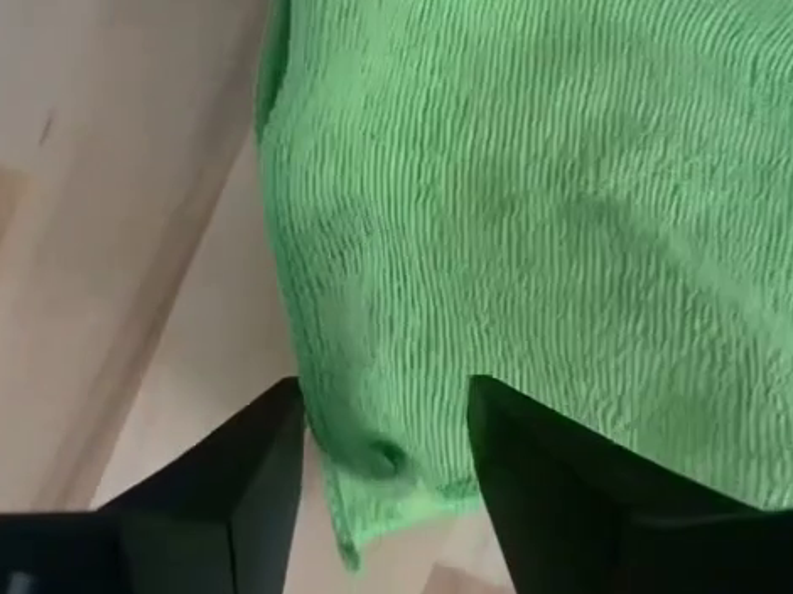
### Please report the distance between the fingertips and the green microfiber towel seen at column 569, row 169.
0.064 meters

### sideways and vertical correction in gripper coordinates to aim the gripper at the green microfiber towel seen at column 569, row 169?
right 0.040 meters, up 0.041 meters

